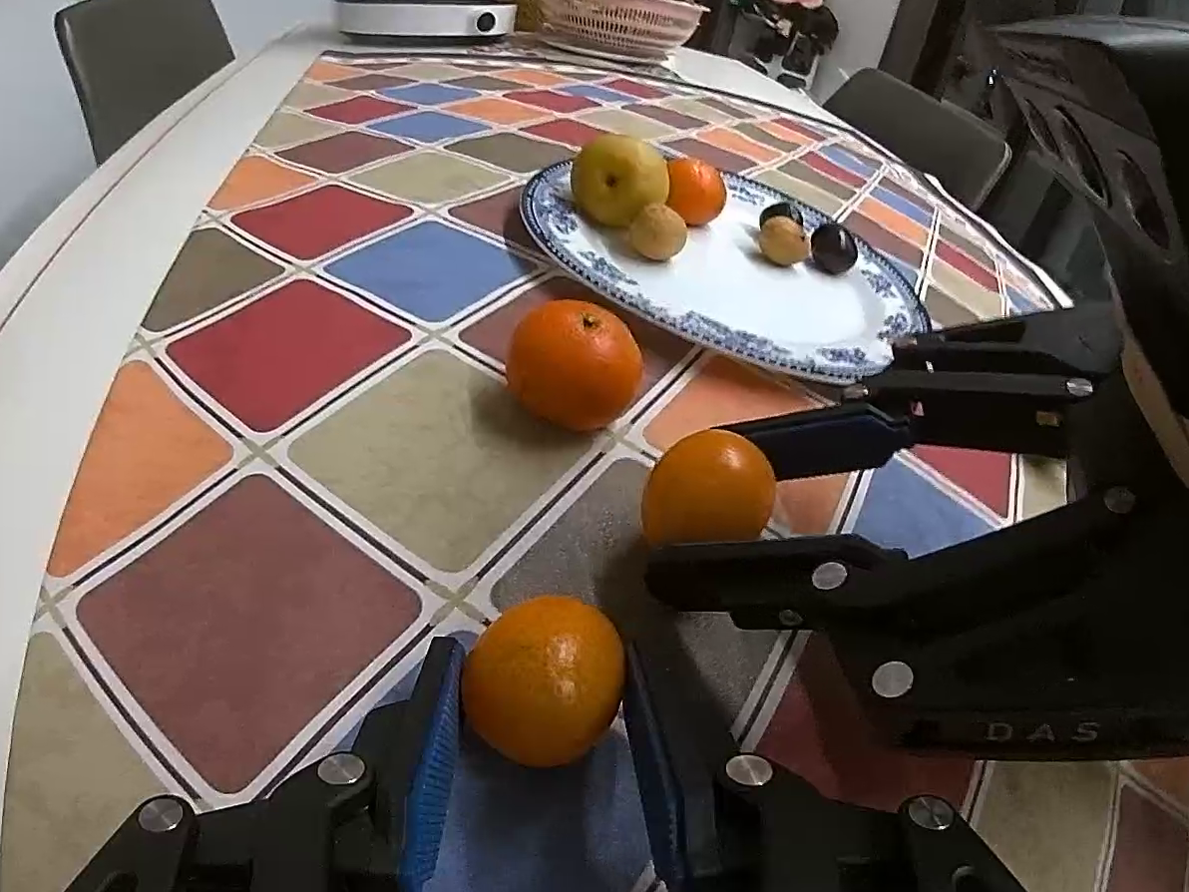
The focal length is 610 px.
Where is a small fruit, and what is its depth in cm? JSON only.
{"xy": [542, 679], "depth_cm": 10.3}
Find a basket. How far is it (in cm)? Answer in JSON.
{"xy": [602, 18], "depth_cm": 59.1}
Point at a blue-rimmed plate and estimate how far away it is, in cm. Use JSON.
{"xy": [797, 319], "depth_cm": 25.5}
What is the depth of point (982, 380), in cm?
11.9
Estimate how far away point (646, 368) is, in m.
0.215
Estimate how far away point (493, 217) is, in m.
0.278
